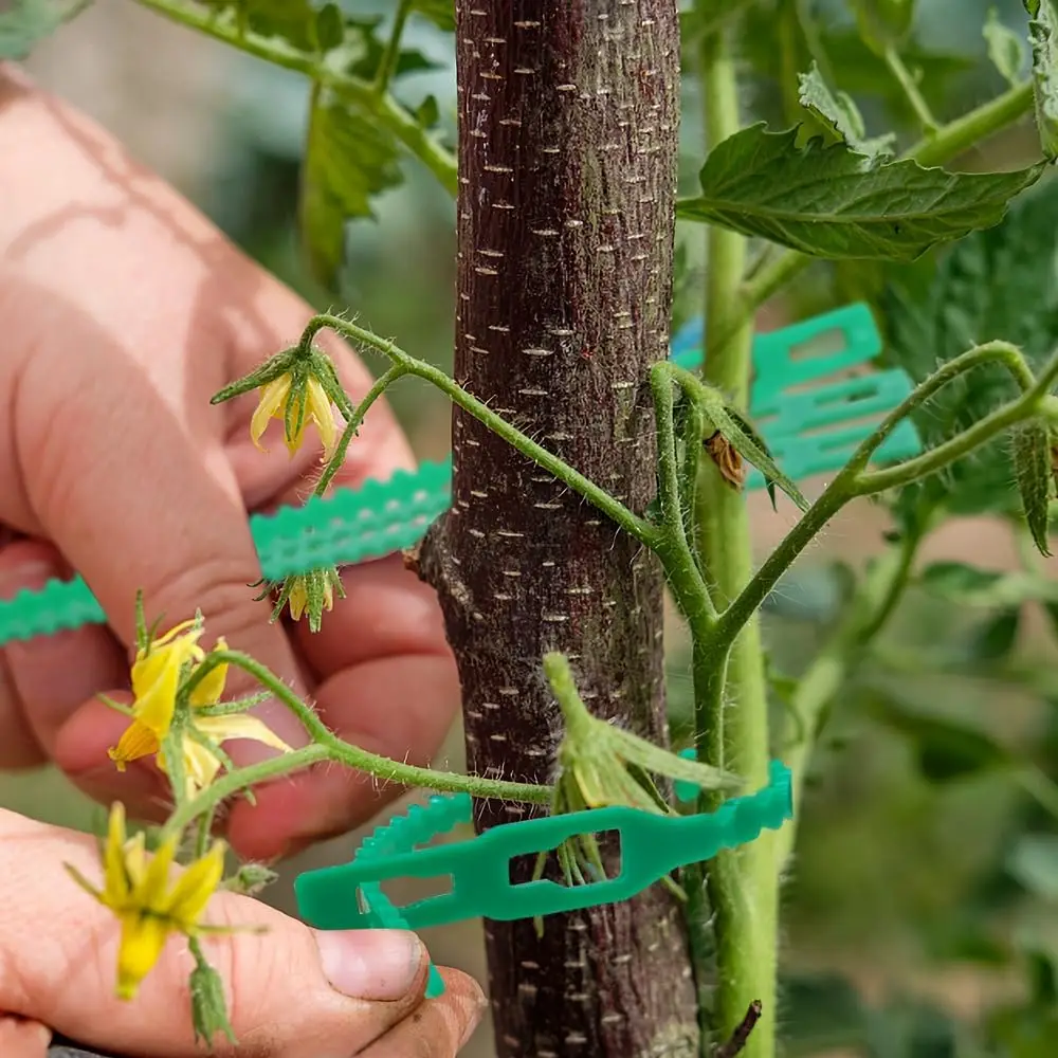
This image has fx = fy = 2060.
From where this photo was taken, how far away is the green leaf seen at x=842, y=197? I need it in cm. 27.8 centimetres
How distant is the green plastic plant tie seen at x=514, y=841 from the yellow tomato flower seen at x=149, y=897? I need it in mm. 51 millimetres
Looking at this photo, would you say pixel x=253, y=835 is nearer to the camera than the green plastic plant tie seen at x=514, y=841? Nope
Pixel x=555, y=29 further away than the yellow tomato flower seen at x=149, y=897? Yep
